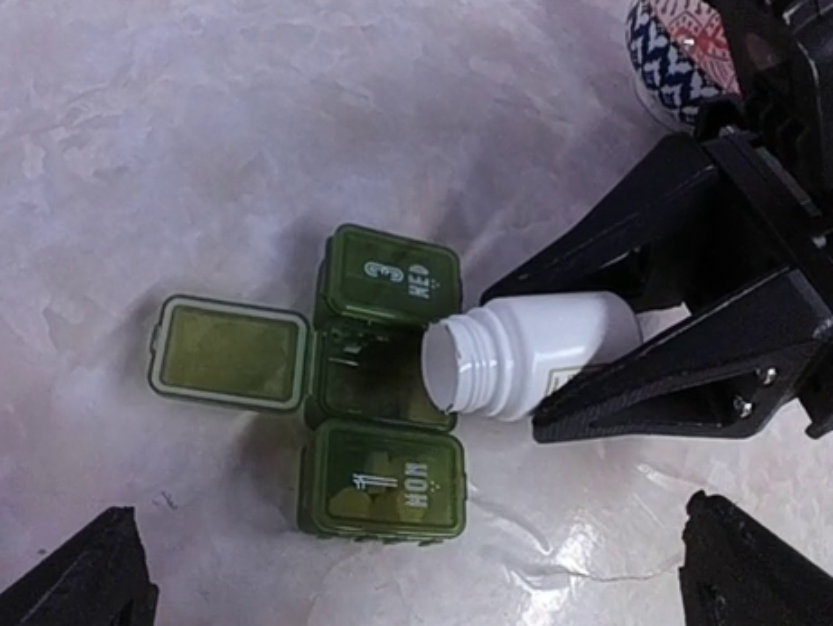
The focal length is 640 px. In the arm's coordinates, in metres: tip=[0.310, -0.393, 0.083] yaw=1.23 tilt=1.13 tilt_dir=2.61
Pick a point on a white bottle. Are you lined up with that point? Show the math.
White bottle: pixel (496, 359)
Going straight down, the gripper lands at: (310, 580)
Error right in the image ≈ 0.033 m
Error up in the image ≈ 0.051 m
Image right, in the arm's axes = (cos(yaw), sin(yaw)) = (cos(1.23), sin(1.23)) = (0.334, 0.942)
Image up, in the arm's axes = (-sin(yaw), cos(yaw)) = (-0.942, 0.334)
Move = error right · image right + error up · image up = 0.033 · (0.334, 0.942) + 0.051 · (-0.942, 0.334) = (-0.037, 0.048) m
New position = tip + move = (0.310, -0.393) + (-0.037, 0.048) = (0.273, -0.345) m
Distance to move = √((-0.037)² + 0.048²) = 0.061 m
Lined up (within 0.02 m)? 0.061 ≥ 0.02, so no
